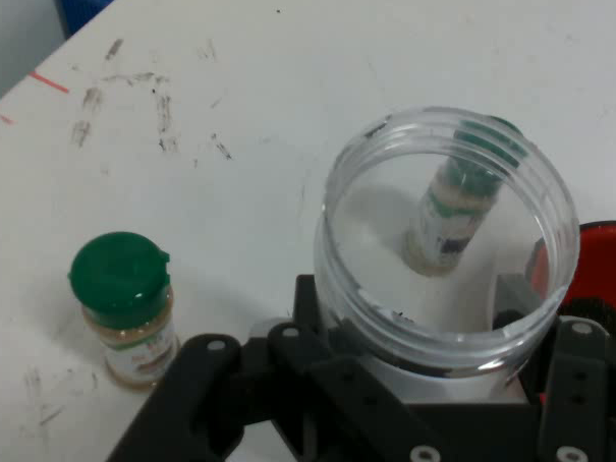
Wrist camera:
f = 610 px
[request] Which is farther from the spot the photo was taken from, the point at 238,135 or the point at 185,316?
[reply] the point at 238,135
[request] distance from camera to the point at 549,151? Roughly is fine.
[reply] 44 cm
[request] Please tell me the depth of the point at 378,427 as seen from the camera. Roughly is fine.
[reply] 10 cm
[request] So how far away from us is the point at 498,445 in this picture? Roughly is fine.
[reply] 11 cm
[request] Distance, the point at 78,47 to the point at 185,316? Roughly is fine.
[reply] 23 cm
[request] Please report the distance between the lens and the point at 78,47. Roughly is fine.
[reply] 45 cm
